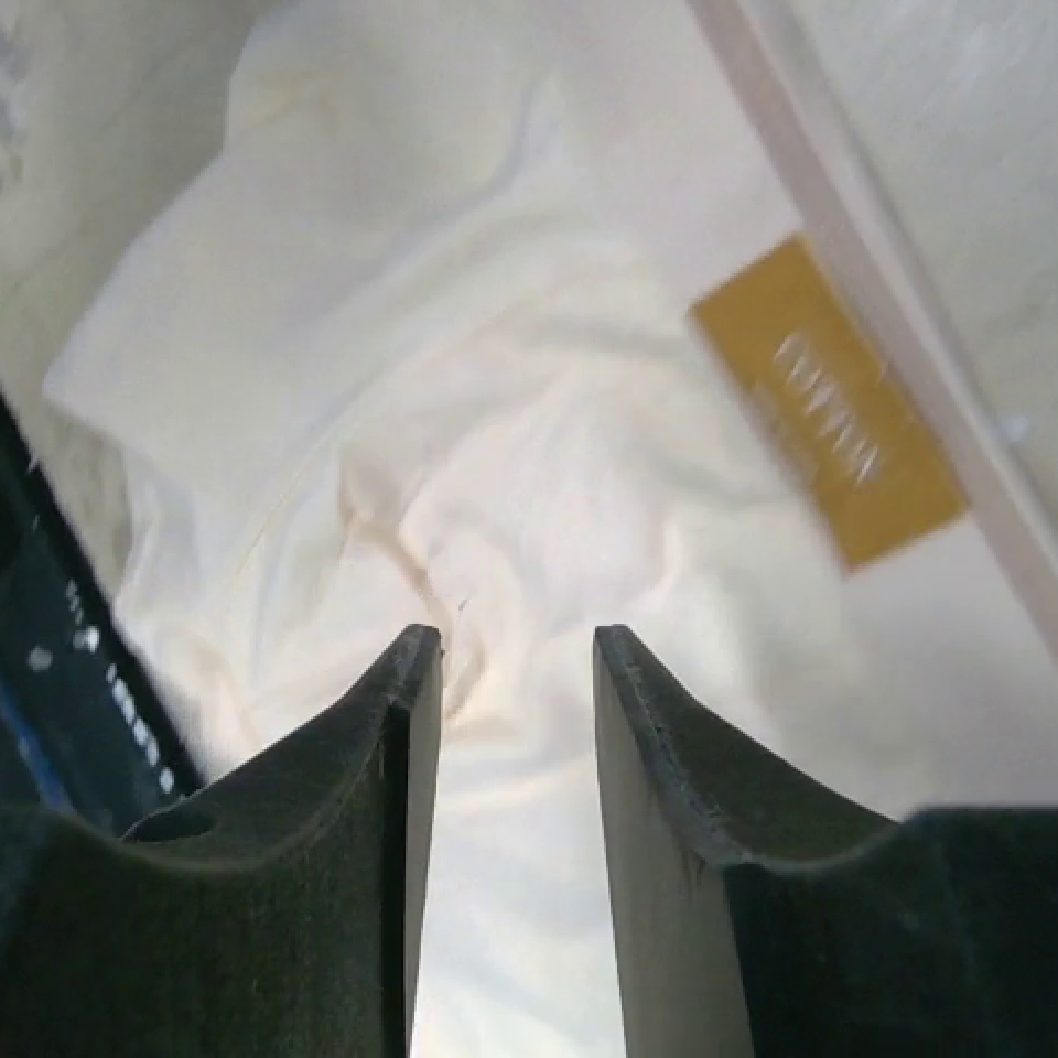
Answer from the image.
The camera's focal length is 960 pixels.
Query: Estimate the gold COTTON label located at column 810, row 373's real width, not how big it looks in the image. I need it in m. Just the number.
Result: 0.022
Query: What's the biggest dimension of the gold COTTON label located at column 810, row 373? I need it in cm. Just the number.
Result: 5.8
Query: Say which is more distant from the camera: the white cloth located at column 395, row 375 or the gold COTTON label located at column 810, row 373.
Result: white cloth
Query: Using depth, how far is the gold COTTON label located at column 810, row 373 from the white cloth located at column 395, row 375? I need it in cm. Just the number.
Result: 9.7
